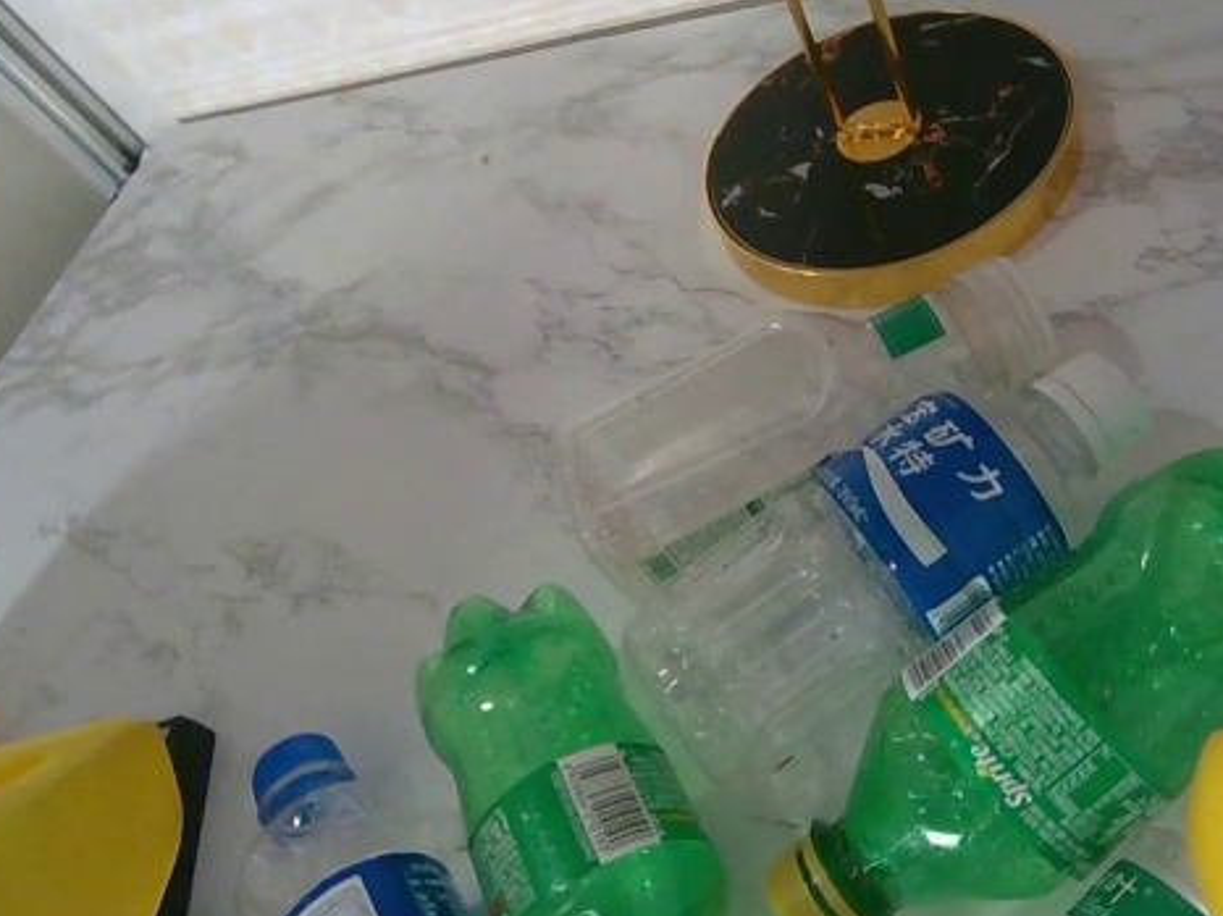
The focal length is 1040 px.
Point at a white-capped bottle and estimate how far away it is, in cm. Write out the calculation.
Position in the image: (953, 492)
Endpoints: (693, 757), (1031, 384)
Apparent span = √((1031 − 693)² + (757 − 384)²) = 503 px
True span ≈ 14.3 cm
Distance = focal length × true span / apparent span = 1040 × 14.3 / 503 = 29.6 cm
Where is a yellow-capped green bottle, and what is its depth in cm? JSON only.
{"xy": [1098, 665], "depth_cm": 23.3}
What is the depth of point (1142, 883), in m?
0.224
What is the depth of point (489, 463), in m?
0.431
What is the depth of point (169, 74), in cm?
72.7
